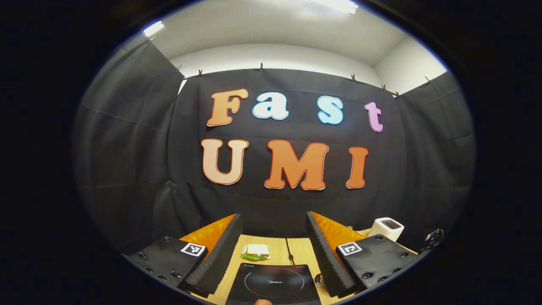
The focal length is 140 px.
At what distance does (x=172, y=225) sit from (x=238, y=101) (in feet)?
3.441

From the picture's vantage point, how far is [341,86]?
811 mm

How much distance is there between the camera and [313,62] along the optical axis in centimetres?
99.2

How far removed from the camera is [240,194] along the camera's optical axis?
0.755 metres

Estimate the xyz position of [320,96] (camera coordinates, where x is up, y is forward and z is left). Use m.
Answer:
(0.430, 0.785, -0.334)

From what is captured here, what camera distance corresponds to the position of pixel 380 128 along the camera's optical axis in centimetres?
72.2

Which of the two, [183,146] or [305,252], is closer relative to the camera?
[305,252]

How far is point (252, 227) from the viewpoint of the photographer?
0.747 m

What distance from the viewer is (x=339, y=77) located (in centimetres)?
83.4

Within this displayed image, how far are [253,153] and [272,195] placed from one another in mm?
292

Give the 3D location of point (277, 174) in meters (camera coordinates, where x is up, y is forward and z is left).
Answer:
(-0.133, 0.746, -0.044)

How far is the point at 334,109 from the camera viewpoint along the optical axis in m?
0.761

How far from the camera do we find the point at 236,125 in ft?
2.589

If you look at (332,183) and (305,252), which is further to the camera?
(332,183)

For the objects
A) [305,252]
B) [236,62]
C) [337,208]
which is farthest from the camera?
[236,62]

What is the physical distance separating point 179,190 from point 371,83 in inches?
81.31

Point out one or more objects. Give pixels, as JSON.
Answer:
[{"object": "induction cooktop", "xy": [273, 284]}]

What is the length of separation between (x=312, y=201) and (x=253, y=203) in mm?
353
